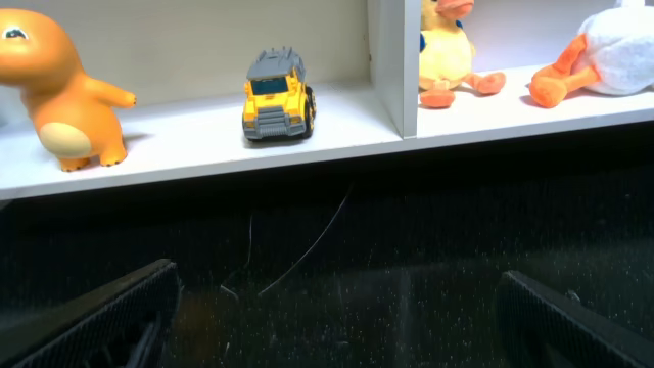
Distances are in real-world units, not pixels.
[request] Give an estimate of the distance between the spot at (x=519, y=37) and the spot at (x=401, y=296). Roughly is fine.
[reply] roughly 351 mm
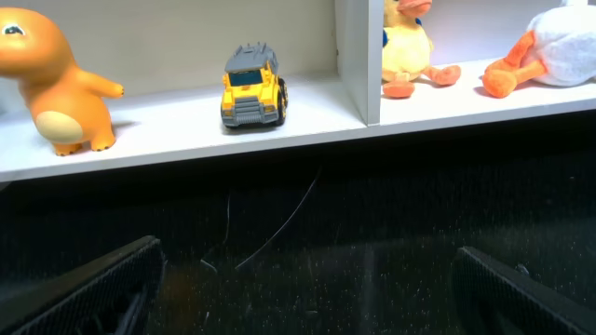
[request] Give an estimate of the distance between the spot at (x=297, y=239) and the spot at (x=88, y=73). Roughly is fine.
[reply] roughly 267 mm
